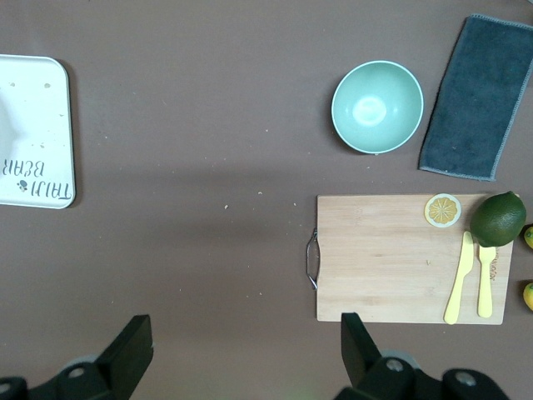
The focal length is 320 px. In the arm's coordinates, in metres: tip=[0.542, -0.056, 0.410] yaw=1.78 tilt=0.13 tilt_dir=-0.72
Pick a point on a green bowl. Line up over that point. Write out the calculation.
Green bowl: pixel (378, 99)
Where the gripper would land: (284, 189)
Offset right in the image ~ 0.151 m
Offset up in the image ~ 0.147 m
Image right, in the arm's axes = (cos(yaw), sin(yaw)) = (cos(1.78), sin(1.78)) = (-0.208, 0.978)
Image up, in the arm's axes = (-sin(yaw), cos(yaw)) = (-0.978, -0.208)
Move = offset right * image right + offset up * image up = 0.151 * (-0.208, 0.978) + 0.147 * (-0.978, -0.208) = (-0.175, 0.117) m
Target = tip + move = (0.542, -0.056) + (-0.175, 0.117) = (0.367, 0.061) m
Distance to move = sqrt((-0.175)**2 + 0.117**2) = 0.211 m
Lined up before the move (within 0.02 m)? 0.211 >= 0.02, so no
